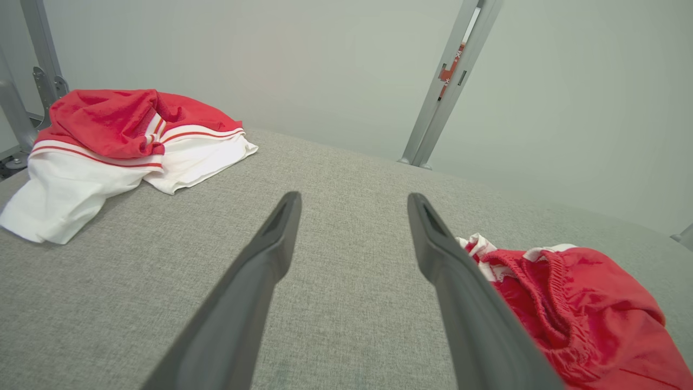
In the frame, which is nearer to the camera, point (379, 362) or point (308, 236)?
point (379, 362)

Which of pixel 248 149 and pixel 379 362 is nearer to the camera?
pixel 379 362

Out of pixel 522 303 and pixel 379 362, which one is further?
pixel 522 303

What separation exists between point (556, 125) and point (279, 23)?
73.1 cm

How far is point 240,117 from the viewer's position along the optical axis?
0.715 metres

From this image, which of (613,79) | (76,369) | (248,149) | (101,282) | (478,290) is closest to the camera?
(478,290)

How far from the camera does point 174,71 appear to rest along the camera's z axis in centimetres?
65.8

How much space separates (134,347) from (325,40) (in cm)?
62.6

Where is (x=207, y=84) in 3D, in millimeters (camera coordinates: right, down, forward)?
(-354, -263, 672)

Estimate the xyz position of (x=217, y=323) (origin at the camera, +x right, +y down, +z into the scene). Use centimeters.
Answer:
(-2.8, 3.0, 5.6)

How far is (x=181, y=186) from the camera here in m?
0.261

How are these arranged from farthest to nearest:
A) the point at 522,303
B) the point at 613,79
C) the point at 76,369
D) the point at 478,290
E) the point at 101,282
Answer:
1. the point at 613,79
2. the point at 522,303
3. the point at 101,282
4. the point at 76,369
5. the point at 478,290

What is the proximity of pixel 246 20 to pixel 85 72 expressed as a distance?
1.585ft

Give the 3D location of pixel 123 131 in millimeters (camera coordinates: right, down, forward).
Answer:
(-247, -61, 286)

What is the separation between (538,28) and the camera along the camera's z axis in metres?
0.556

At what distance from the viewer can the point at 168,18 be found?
59.3cm

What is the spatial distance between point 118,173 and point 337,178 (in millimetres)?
223

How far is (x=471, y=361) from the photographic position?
56 millimetres

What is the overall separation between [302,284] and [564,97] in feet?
2.526

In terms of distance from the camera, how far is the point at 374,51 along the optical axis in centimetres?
60.6

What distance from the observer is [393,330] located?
0.196 metres

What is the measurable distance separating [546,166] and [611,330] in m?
0.685

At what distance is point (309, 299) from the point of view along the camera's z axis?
200 millimetres
